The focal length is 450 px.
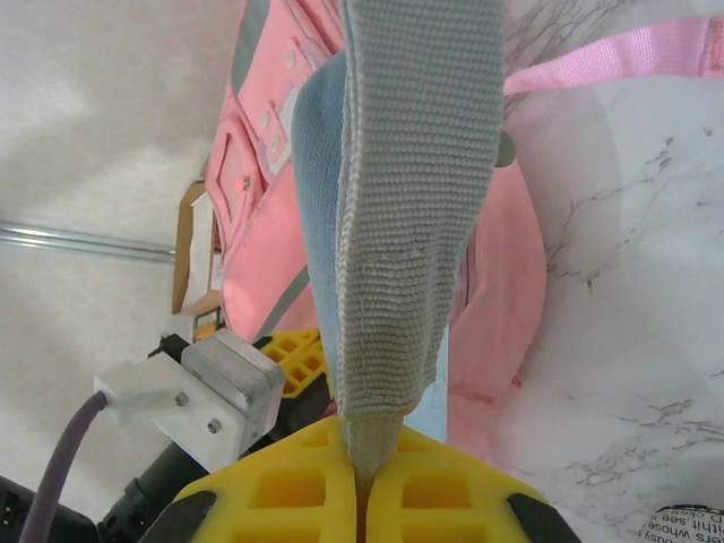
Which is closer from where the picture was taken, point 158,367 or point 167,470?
point 158,367

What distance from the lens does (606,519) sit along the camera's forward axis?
8.56 inches

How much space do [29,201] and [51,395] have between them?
33.6 centimetres

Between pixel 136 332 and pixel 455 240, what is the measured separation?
0.96 metres

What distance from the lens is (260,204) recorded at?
0.37 metres

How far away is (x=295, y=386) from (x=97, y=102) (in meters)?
0.53

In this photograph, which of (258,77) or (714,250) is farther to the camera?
(258,77)

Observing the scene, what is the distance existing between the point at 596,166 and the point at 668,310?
8.5 centimetres

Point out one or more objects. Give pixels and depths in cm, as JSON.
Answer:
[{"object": "pink strap", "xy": [634, 51], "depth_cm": 22.9}, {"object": "pencil case", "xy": [255, 170], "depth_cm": 41.4}]

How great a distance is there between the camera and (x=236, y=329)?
1.324 ft

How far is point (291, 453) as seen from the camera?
0.249ft

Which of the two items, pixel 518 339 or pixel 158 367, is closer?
pixel 158 367

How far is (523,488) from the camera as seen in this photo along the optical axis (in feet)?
0.21

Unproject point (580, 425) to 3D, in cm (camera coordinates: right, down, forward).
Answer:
(11.6, 7.9, 23.3)

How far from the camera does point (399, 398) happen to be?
2.76 inches

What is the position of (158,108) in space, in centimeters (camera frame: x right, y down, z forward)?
(-27.3, -22.5, 59.5)

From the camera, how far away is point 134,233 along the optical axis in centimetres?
90.1

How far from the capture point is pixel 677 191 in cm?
20.9
